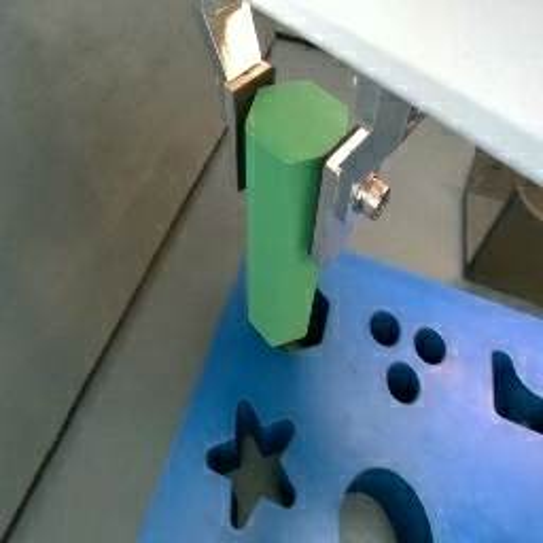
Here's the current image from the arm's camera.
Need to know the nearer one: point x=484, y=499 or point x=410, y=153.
point x=484, y=499
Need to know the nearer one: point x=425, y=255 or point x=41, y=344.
point x=41, y=344
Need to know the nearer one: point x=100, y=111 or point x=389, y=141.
point x=389, y=141
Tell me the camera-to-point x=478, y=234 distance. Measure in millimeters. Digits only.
290
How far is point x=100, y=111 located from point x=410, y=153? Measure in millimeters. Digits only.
295
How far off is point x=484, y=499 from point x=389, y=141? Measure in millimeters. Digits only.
140
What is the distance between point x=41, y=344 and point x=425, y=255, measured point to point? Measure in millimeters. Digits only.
294
